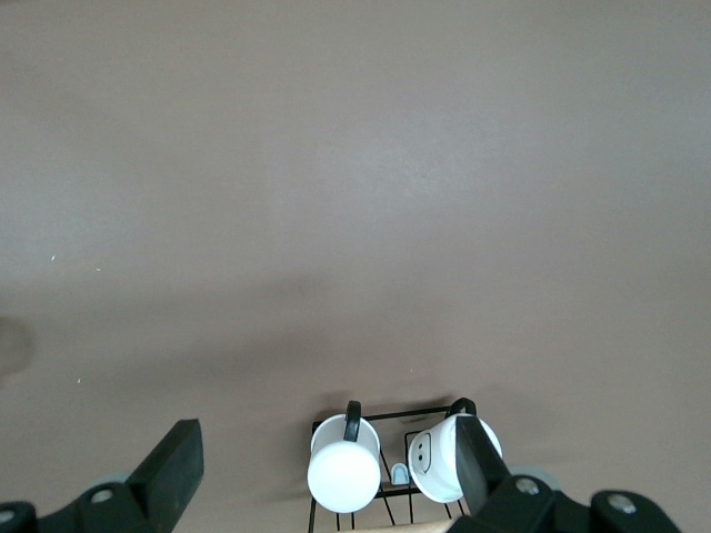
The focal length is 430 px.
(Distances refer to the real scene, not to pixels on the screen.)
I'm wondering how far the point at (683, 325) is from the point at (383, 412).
47.4 centimeters.
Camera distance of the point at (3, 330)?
61.9 centimeters.
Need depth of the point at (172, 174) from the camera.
59.7 centimeters.
